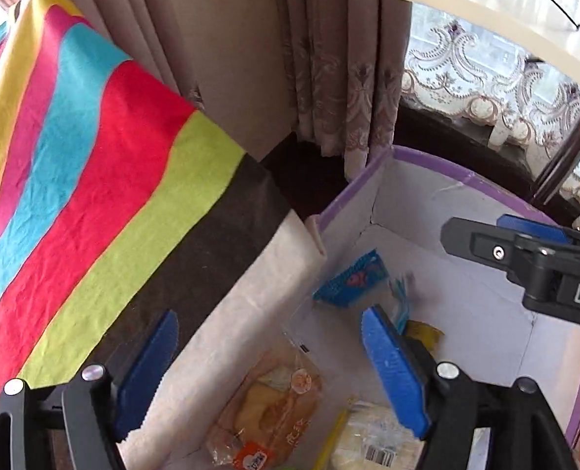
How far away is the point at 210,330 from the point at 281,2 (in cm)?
74.1

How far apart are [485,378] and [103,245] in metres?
0.349

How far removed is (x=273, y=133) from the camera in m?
0.881

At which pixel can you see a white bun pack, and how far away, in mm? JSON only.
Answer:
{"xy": [369, 451], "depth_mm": 176}

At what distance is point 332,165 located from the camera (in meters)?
0.937

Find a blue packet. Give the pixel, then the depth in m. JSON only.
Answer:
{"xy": [351, 278], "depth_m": 0.267}

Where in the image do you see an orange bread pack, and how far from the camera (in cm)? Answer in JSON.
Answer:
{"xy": [267, 406], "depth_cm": 19.5}

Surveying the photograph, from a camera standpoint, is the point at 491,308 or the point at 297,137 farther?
the point at 297,137

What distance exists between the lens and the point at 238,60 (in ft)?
1.930

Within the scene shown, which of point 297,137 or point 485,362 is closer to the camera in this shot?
point 485,362

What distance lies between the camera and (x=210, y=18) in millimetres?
455

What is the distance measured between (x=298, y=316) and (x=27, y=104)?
0.307 m

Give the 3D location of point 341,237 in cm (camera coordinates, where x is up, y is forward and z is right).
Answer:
(-0.2, 25.2, 4.4)

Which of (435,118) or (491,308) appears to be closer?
(491,308)

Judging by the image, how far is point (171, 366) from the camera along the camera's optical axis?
0.135m

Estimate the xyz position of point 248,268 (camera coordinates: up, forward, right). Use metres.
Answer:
(-0.018, 0.160, -0.022)

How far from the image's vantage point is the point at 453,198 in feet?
0.794

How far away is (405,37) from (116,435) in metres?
0.702

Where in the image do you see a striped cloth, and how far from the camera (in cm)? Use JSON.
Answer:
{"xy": [51, 182], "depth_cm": 19.0}

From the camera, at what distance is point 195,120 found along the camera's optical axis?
17.3cm

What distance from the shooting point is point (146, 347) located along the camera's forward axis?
8.0 centimetres
